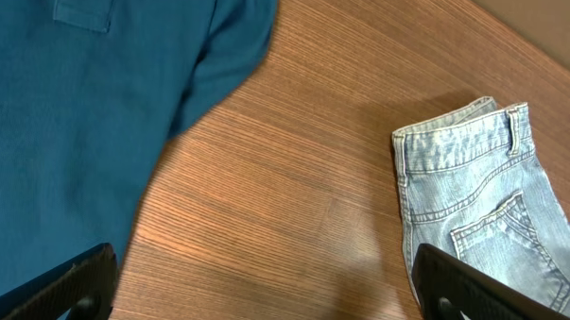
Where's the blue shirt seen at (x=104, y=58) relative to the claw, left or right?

Left, I think.

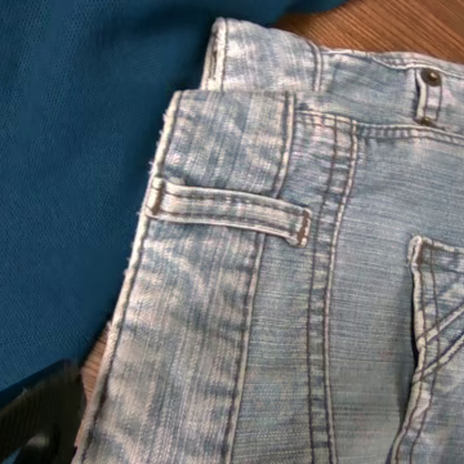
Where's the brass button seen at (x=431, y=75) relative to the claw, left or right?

Right, I think.

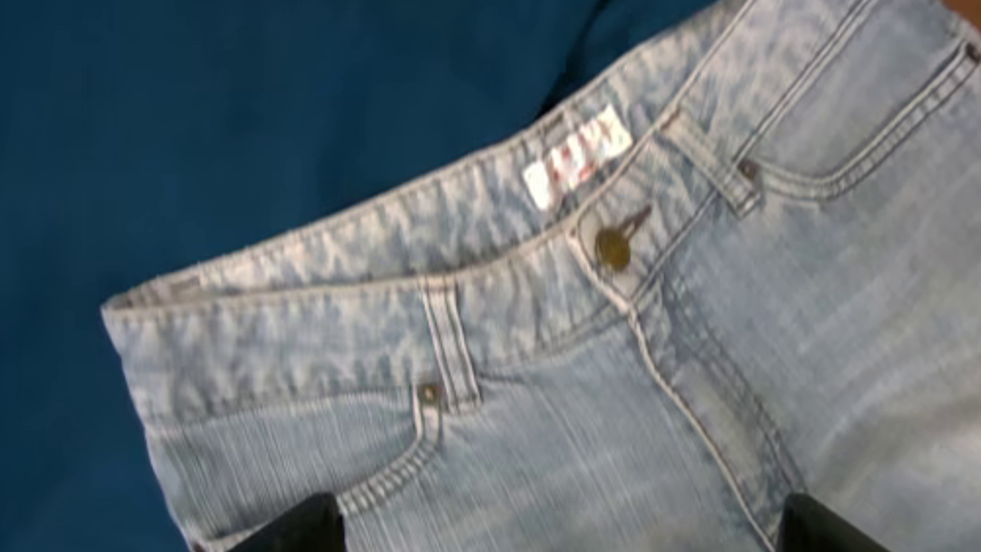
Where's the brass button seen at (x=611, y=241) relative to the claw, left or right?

Right, I think.

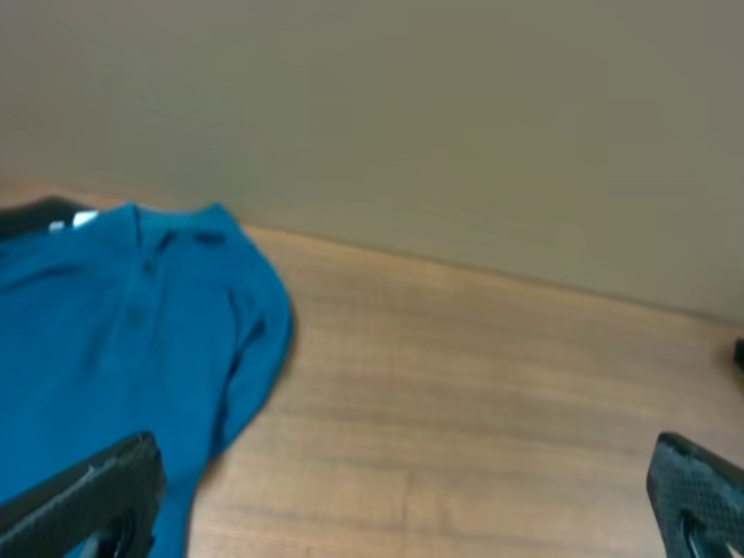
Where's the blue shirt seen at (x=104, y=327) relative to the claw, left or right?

Left, I think.

